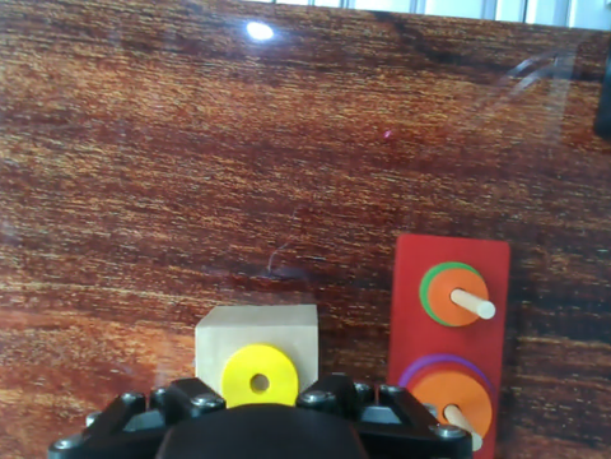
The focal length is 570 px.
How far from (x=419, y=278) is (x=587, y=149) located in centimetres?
11.9

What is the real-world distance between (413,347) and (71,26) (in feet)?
0.880

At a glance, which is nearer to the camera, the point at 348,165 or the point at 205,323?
the point at 205,323

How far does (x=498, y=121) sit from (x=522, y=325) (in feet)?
0.380

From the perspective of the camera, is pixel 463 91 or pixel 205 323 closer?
pixel 205 323

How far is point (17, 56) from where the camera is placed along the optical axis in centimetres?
32.9

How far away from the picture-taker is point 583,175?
334mm

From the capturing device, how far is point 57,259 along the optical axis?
13.07 inches

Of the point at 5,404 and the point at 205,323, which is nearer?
the point at 205,323

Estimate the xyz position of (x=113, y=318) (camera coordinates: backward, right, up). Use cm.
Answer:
(-33.3, -11.3, -5.2)

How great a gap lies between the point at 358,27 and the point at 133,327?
0.711ft

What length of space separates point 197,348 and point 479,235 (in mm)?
170

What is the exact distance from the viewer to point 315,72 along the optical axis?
0.331m

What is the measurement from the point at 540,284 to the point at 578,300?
23mm

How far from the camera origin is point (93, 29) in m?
0.329

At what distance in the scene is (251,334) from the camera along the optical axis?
0.898 ft

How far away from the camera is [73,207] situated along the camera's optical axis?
13.06 inches

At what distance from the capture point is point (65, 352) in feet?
1.093

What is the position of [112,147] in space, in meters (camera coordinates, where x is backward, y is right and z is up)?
(-0.331, -0.113, 0.048)

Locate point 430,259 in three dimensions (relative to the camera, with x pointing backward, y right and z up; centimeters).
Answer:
(-32.1, 6.9, -1.6)

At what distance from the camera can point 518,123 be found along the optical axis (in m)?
0.333
